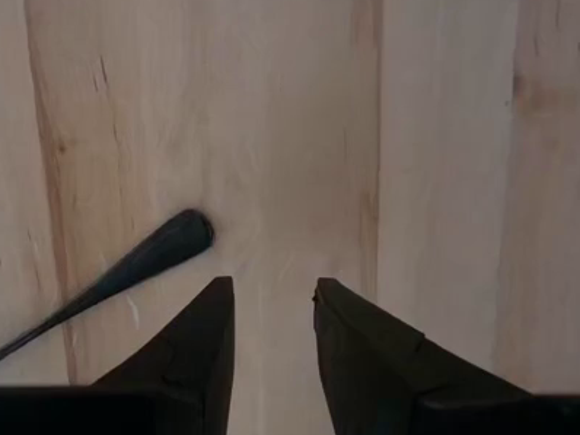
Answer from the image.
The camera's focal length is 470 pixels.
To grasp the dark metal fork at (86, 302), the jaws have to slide left.
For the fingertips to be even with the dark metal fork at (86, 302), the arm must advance 0.09m.
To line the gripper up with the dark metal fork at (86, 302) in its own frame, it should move 0.08m left and 0.05m down.
